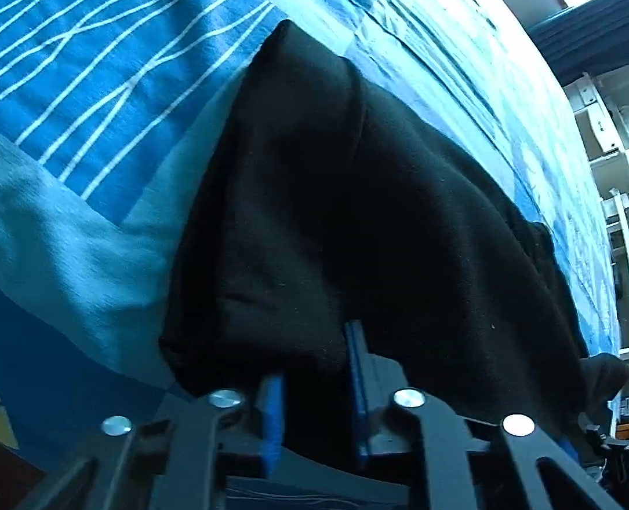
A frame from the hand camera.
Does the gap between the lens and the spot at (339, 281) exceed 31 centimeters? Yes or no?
No.
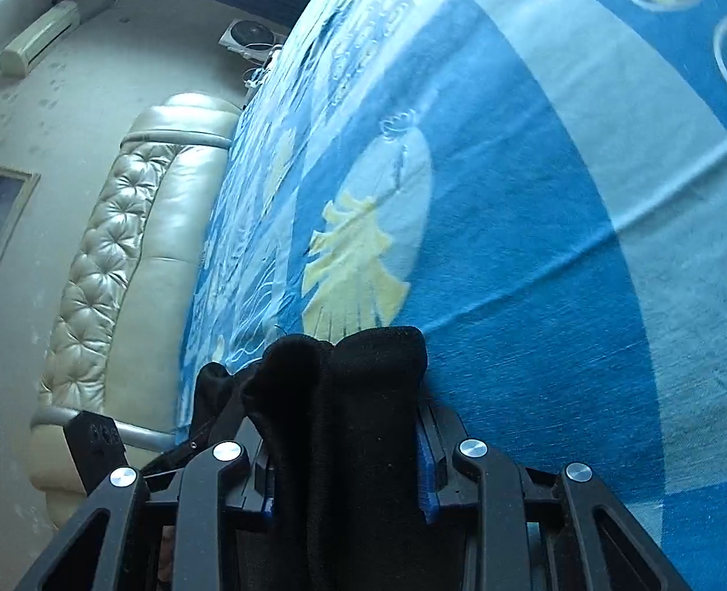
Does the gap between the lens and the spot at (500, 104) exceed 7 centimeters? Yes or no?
Yes.
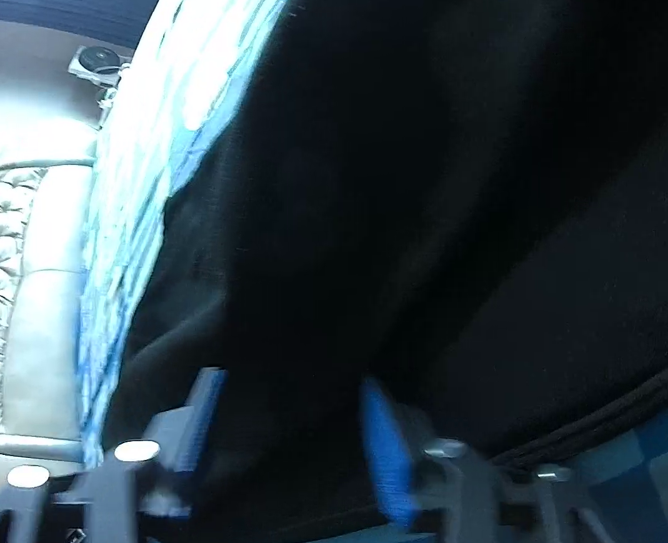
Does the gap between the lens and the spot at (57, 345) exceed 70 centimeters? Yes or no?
Yes.
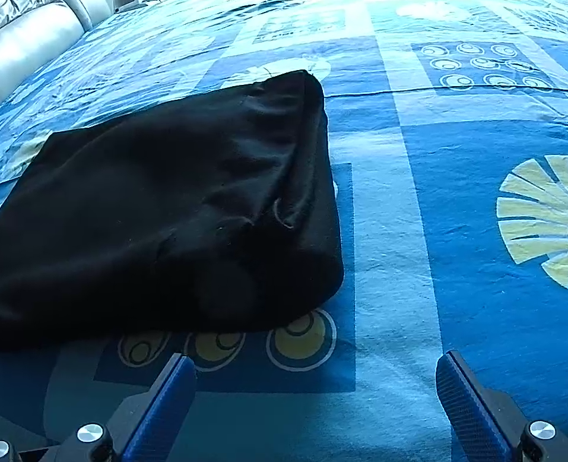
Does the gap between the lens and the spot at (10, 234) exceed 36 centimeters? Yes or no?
No.
